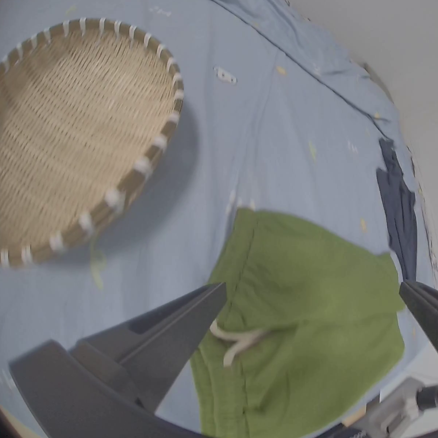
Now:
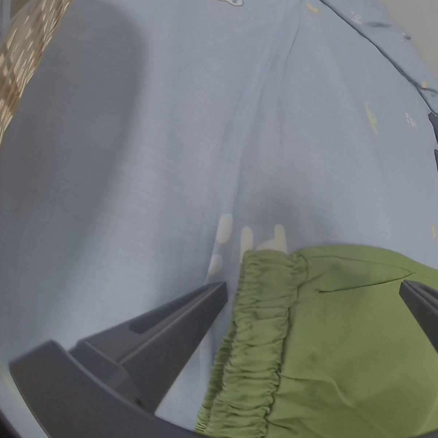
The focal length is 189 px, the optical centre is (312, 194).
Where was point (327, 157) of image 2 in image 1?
[277, 173]
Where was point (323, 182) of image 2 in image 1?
[274, 184]
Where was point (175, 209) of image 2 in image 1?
[213, 189]
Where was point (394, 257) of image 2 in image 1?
[315, 226]
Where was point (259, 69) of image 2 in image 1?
[245, 128]
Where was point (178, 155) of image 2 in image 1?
[213, 169]
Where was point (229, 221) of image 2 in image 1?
[232, 195]
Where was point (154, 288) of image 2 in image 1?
[203, 216]
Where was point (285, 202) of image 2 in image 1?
[255, 191]
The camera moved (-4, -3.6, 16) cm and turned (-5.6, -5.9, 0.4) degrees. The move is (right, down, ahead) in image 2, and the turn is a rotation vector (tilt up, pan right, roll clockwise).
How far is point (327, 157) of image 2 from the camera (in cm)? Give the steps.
Same point in image 1: (277, 173)
Lens distortion: small
Without the rotation = (277, 173) rotated by (5.6, 5.9, -0.4) degrees = (296, 155)
Shift in x = 296 - 327 = -31 px
Pixels from centre = 296 - 312 = -16 px
Depth = (focal length · move right - pixels from centre · move ahead) / shift = (189 · (-4) - (-16) · 16) / (-31) = (-756 - (-256)) / (-31) = -500 / (-31) = 16.1 cm
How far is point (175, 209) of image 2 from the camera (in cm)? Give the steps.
Same point in image 1: (213, 189)
Lens distortion: too large to triangulate
Estimated depth ≈ 7.8 cm
